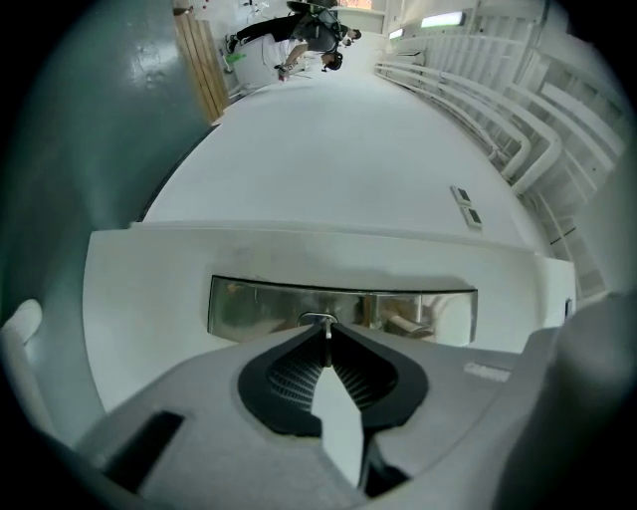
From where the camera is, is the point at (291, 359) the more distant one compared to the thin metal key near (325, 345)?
No
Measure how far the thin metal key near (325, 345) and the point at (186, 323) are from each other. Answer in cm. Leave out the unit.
15.7
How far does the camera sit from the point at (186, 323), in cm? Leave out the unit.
12.7
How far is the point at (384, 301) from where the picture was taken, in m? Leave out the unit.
0.132
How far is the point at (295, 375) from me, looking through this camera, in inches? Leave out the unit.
2.8
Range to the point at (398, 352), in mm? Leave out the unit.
62
